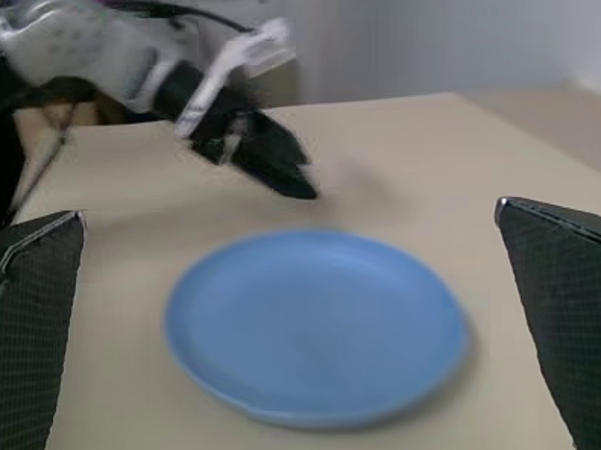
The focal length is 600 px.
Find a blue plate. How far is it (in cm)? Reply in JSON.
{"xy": [317, 328], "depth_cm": 38.0}
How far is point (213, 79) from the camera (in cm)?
43.1
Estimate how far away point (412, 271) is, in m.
0.405
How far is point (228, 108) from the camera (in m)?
0.435
